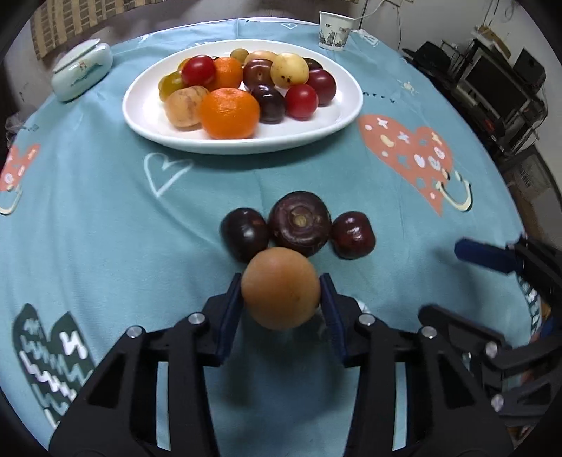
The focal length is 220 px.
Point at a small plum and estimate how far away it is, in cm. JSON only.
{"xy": [243, 233], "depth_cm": 12.0}
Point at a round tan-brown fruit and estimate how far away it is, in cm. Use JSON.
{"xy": [281, 288], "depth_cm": 9.8}
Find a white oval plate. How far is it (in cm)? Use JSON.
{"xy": [140, 105], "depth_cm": 16.1}
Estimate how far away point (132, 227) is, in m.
0.130
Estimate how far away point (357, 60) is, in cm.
30.5
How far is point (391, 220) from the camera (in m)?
0.163
